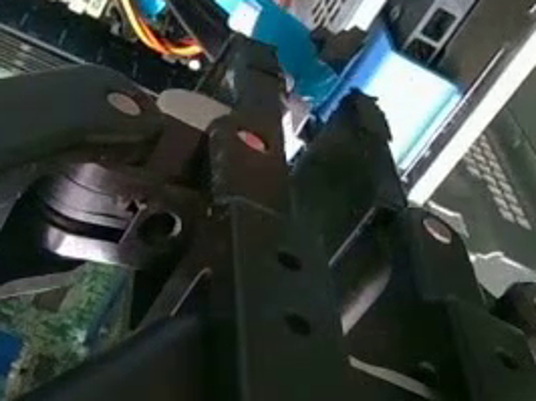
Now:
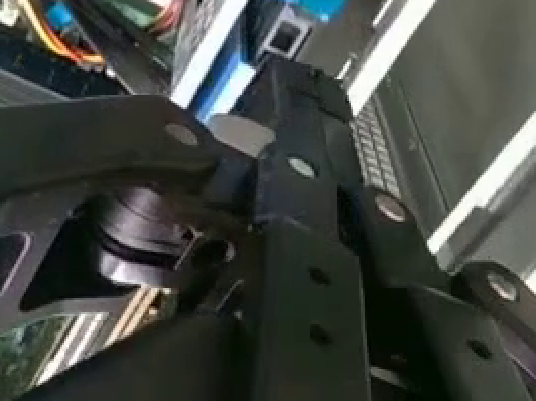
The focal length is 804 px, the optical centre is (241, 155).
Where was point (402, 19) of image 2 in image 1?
out of view
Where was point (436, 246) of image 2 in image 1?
out of view
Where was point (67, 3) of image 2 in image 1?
out of view
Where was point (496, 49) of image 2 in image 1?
out of view
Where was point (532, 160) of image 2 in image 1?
out of view
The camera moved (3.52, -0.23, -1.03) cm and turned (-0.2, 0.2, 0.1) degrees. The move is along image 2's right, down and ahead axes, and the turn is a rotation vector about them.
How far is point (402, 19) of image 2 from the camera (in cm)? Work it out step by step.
Same point in image 1: out of view, so can't triangulate
Depth by eye ≈ 19.8 cm
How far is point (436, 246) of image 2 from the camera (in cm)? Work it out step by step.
Same point in image 1: out of view, so can't triangulate
Depth by eye ≈ 22.1 cm
